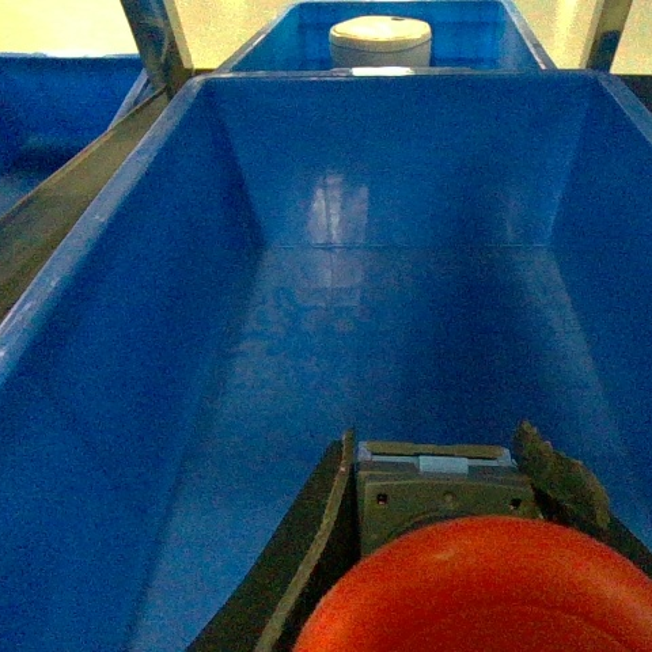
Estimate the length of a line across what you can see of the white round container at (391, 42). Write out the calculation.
Real span ~ 14.4 cm
Edge pixels: (330, 42), (431, 42)
Span in the image = 431 - 330 = 101 px
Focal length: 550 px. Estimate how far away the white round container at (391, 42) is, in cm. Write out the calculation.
Distance from the camera = focal length * real span / span in the image = 550 * 14.4 / 101 = 78.4 cm
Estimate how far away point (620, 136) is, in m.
0.409
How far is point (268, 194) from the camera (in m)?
0.539
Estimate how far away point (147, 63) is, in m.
0.884
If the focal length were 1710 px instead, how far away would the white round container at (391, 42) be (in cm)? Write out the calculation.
Distance from the camera = focal length * real span / span in the image = 1710 * 14.4 / 101 = 243.8 cm
